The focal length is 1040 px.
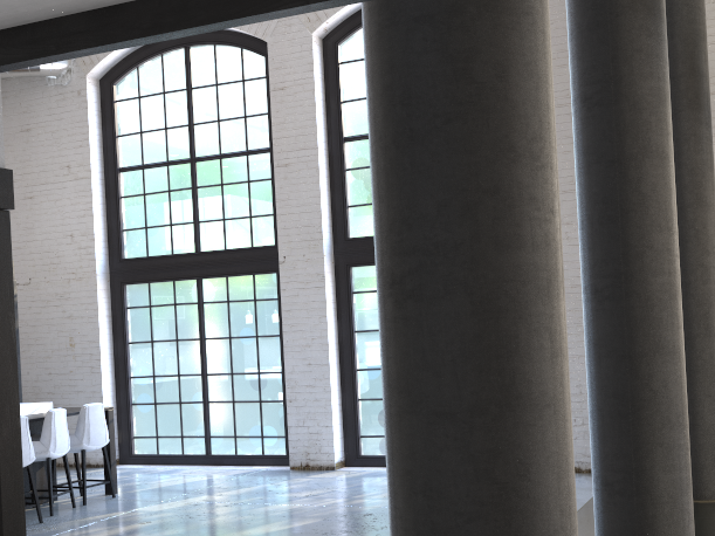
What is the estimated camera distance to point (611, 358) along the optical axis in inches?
221

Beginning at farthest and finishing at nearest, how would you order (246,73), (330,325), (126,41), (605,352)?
(246,73)
(330,325)
(605,352)
(126,41)

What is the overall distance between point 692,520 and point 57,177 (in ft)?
30.4

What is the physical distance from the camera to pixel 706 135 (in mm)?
8534

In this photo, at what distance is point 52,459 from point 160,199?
4111mm

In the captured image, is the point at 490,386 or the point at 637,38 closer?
the point at 490,386

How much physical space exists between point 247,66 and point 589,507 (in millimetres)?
6476

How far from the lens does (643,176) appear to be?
5603 millimetres

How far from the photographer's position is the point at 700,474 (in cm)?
834

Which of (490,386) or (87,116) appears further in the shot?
(87,116)

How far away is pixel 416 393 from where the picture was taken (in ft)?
9.11

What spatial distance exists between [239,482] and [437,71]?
835cm

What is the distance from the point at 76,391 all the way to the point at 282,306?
301 centimetres

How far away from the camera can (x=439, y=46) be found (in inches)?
109

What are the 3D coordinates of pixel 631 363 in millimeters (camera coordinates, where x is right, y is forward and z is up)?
(1456, 5560, -509)

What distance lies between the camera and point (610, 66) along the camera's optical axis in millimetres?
5653

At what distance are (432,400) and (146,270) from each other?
10087mm

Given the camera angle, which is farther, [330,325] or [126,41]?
[330,325]

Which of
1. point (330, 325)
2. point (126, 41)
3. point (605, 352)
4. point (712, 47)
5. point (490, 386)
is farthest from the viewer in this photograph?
point (330, 325)

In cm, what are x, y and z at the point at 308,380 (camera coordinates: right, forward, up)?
(-54, 1129, -124)

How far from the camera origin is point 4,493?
4753 millimetres

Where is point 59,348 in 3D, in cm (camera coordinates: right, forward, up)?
(-367, 1261, -98)

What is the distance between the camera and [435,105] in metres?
2.76
